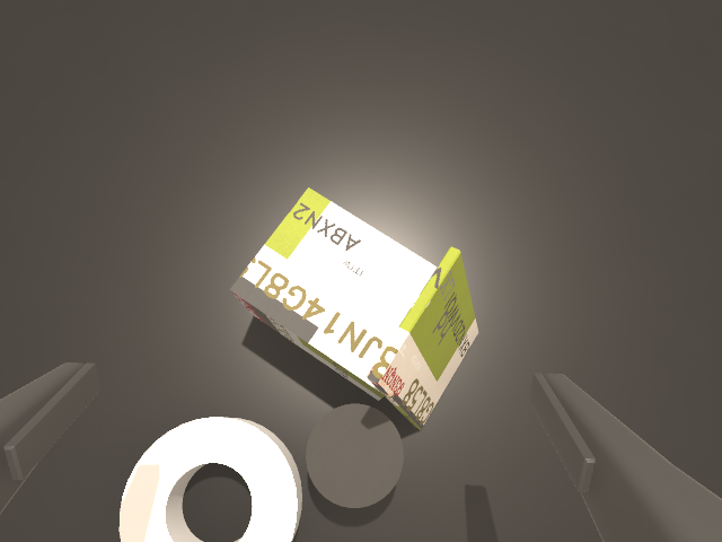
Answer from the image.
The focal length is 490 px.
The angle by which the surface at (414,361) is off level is 69°.
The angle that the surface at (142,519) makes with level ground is 0°.
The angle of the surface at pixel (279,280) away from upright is 90°.
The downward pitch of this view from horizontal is 73°.
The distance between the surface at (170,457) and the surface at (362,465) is 7 cm.
